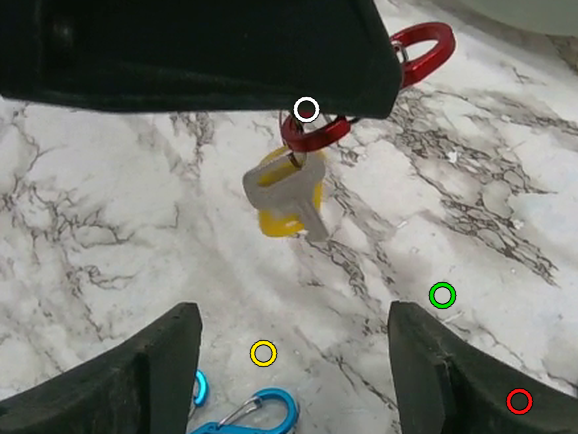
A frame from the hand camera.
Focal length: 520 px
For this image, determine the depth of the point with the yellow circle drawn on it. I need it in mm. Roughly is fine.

approximately 232 mm

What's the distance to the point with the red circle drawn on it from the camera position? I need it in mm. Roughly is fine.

approximately 74 mm

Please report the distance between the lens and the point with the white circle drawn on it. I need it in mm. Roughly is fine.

approximately 116 mm

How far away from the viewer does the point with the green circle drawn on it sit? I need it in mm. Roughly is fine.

approximately 240 mm

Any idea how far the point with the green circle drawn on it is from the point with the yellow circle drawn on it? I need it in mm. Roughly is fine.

approximately 87 mm

